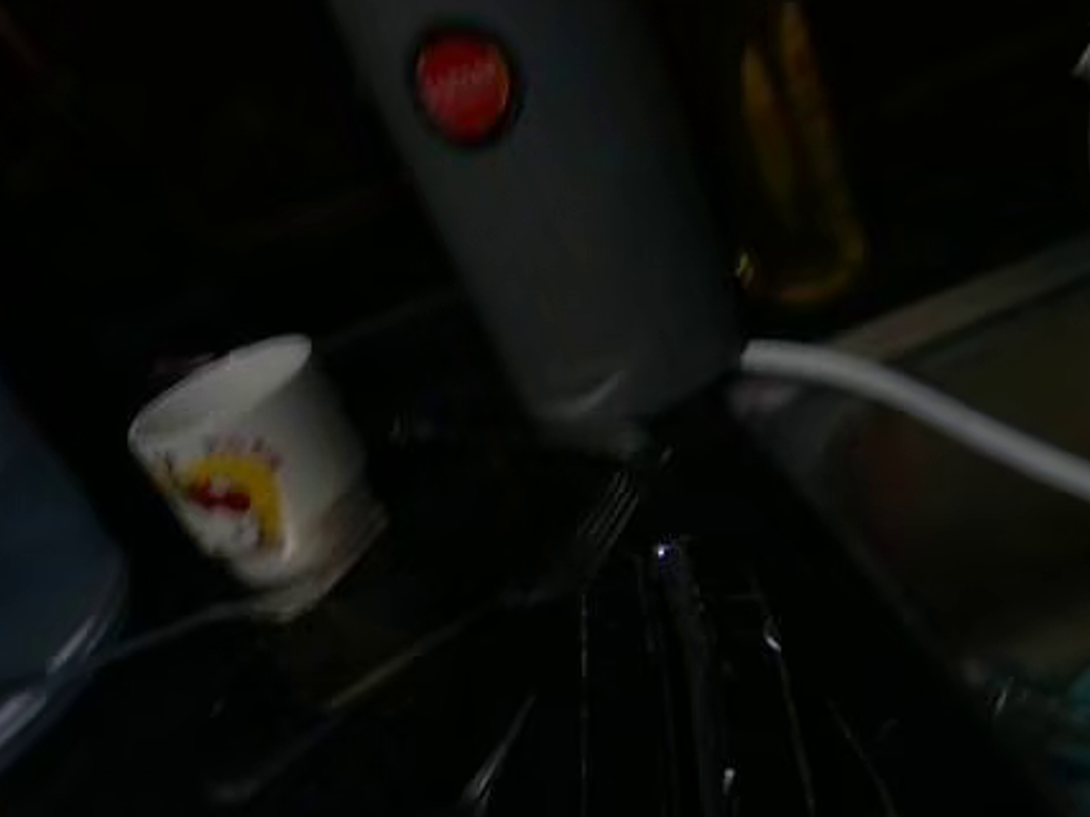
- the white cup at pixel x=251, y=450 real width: 80mm
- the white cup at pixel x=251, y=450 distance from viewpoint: 418mm
